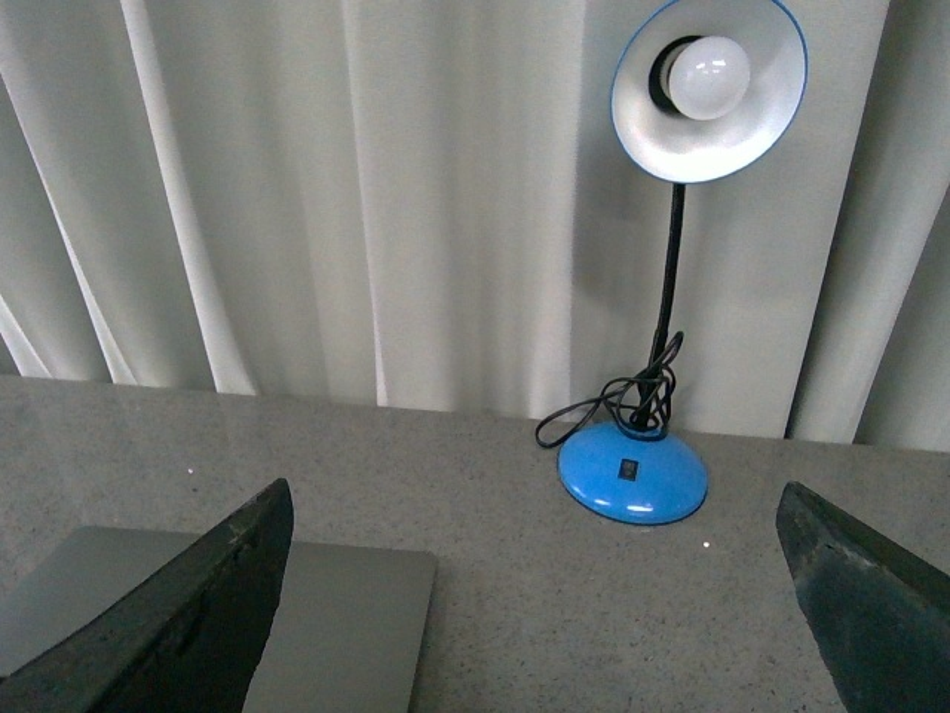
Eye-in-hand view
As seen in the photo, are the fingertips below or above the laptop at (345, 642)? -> The fingertips appear above the laptop at (345, 642) in the photo.
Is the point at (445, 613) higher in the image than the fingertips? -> Nope.
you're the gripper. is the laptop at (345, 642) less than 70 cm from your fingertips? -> yep
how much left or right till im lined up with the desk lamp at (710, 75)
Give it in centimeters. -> About 13.2 cm to the right.
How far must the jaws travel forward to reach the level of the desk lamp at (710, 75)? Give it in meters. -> It's 0.318 m.
